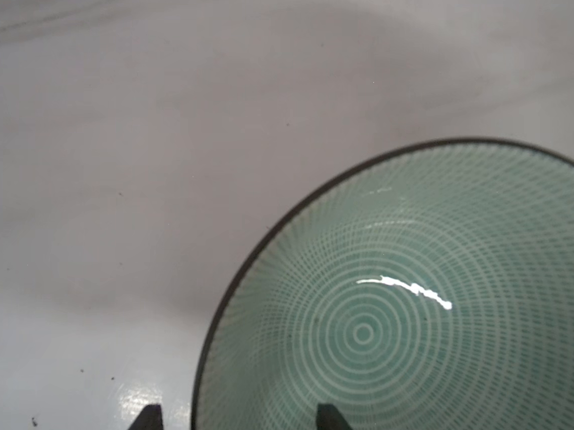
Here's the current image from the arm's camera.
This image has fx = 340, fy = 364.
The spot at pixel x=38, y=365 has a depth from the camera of 4.4 inches.
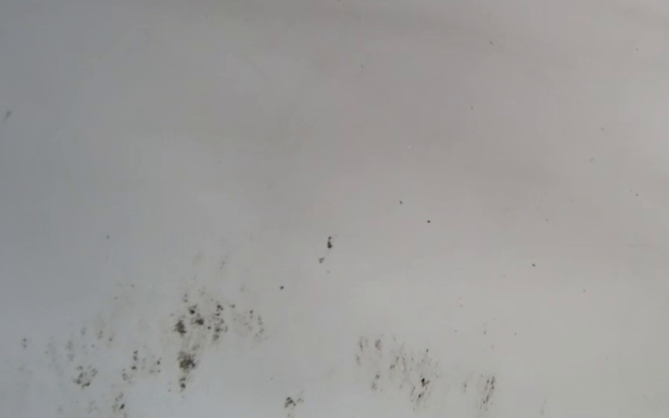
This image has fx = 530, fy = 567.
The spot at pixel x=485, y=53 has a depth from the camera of 7.5 inches.
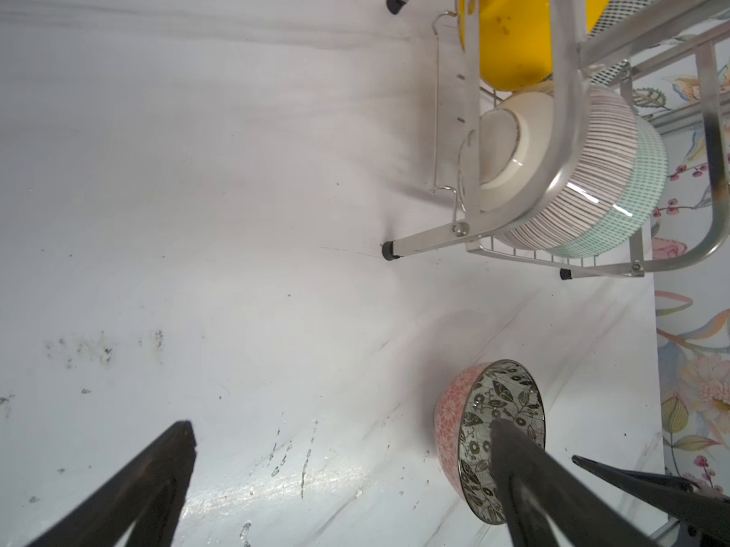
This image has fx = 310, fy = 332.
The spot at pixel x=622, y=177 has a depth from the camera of 7.6 inches.
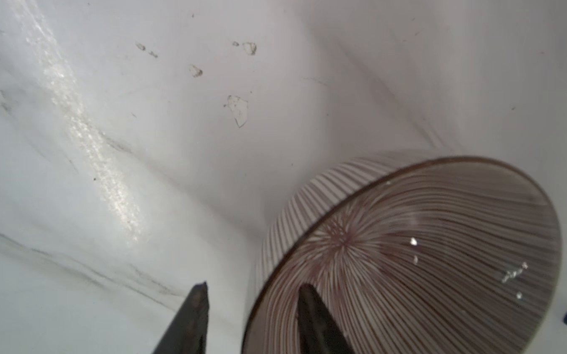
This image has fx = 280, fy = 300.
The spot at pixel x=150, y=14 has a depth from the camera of 3.7 inches.
